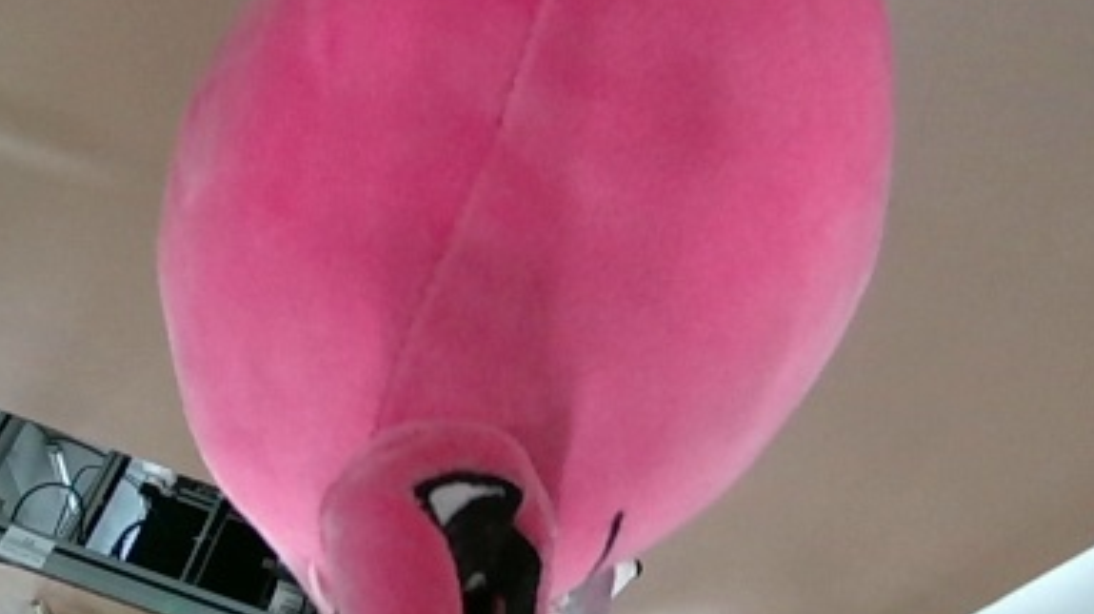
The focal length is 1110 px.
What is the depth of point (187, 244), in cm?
19.3
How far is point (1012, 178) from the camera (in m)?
0.603
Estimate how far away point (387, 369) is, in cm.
16.1
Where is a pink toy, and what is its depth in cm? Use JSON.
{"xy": [527, 189], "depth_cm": 16.6}
